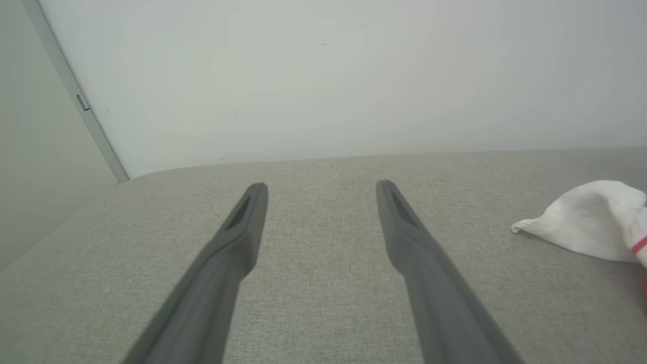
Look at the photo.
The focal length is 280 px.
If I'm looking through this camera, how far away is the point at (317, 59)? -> 52.2 cm.
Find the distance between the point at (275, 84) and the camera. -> 55.8 cm.
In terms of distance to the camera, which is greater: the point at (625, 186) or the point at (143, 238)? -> The point at (143, 238).
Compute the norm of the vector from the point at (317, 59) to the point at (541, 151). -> 41.1 cm.
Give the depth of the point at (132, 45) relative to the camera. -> 54.6 cm.
